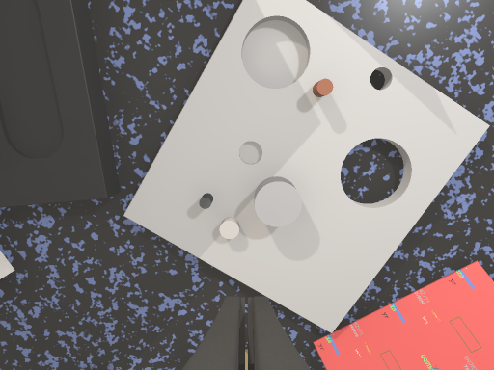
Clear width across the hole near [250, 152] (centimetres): 1.6
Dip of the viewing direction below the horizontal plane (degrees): 78
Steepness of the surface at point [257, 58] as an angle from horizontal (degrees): 0
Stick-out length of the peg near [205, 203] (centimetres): 1.3
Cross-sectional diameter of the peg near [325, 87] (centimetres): 1.0
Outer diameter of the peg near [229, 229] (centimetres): 1.4
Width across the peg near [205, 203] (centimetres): 0.8
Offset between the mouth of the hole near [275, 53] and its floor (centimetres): 0.9
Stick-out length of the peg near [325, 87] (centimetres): 1.5
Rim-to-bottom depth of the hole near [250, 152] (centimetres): 0.4
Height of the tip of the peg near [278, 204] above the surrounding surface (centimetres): 1.8
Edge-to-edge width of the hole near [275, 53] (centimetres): 4.4
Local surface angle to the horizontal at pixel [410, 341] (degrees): 35
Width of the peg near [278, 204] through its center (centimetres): 3.1
